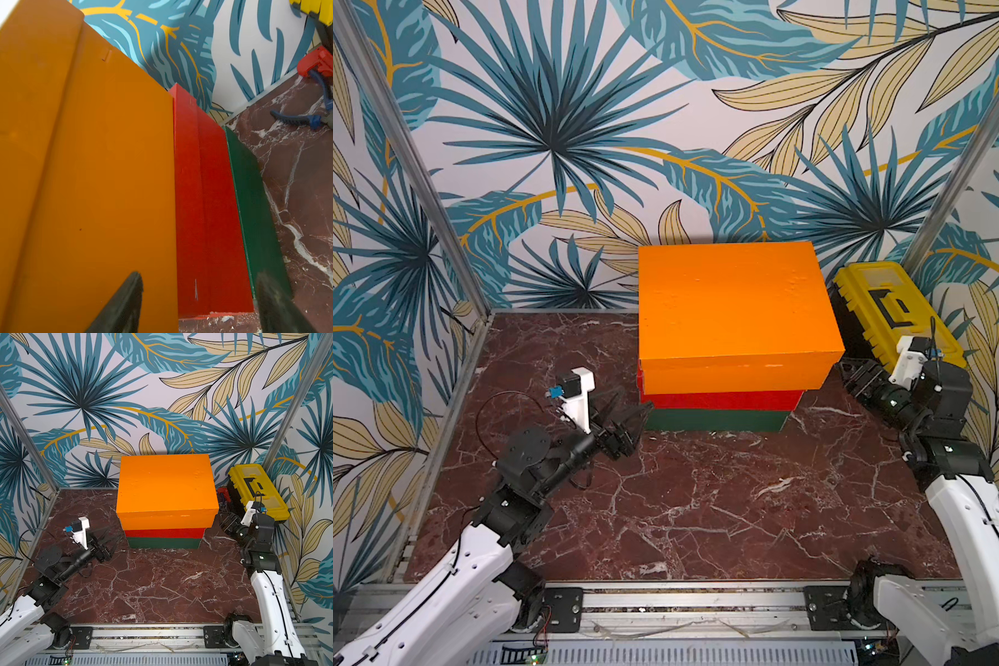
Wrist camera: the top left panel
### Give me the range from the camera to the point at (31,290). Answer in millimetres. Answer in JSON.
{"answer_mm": 109}

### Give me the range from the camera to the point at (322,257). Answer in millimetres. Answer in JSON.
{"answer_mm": 260}

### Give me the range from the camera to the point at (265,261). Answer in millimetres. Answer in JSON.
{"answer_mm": 259}

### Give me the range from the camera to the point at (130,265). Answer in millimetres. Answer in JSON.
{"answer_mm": 148}

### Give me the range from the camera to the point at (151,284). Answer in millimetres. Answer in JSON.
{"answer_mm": 153}

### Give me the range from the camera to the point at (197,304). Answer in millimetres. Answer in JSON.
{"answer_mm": 169}

